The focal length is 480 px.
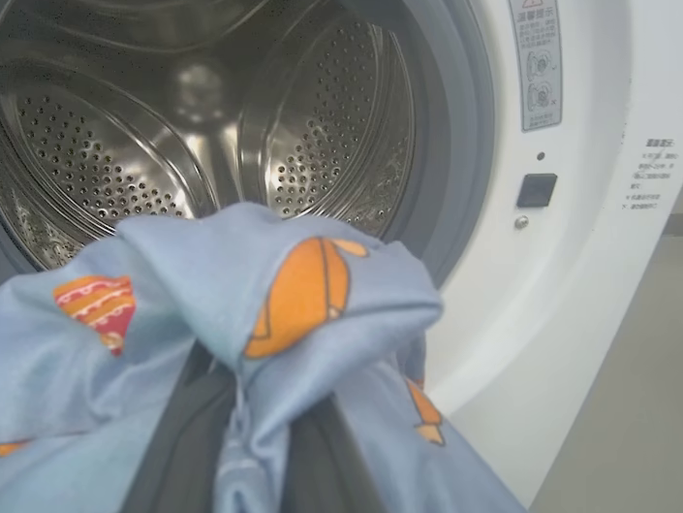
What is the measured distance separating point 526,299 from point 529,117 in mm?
124

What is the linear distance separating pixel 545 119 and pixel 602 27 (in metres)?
0.051

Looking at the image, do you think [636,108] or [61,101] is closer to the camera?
[636,108]

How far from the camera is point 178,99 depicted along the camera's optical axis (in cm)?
50.7

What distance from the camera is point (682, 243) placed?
1.370 meters

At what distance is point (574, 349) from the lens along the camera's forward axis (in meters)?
0.365

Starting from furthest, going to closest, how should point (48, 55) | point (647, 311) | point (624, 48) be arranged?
point (647, 311) → point (48, 55) → point (624, 48)

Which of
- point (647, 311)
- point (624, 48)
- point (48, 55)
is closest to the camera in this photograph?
point (624, 48)

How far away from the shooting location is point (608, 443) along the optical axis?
73.7 centimetres

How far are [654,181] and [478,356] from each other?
15.3cm

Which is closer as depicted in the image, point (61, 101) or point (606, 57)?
point (606, 57)

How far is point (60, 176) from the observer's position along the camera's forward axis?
48.7 cm

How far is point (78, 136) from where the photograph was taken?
48.5 cm

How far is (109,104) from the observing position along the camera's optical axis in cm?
48.5

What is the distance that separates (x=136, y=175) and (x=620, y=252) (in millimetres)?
469

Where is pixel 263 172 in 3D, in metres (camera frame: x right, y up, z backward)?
(-0.093, 0.097, -0.551)

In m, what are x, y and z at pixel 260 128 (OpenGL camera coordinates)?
(-0.095, 0.146, -0.536)

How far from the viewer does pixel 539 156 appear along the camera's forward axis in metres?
0.291

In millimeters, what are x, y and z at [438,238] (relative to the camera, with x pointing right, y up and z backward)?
(56, 11, -301)

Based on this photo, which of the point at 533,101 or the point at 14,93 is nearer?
the point at 533,101

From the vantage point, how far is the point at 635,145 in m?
0.287

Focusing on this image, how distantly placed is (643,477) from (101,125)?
31.84 inches
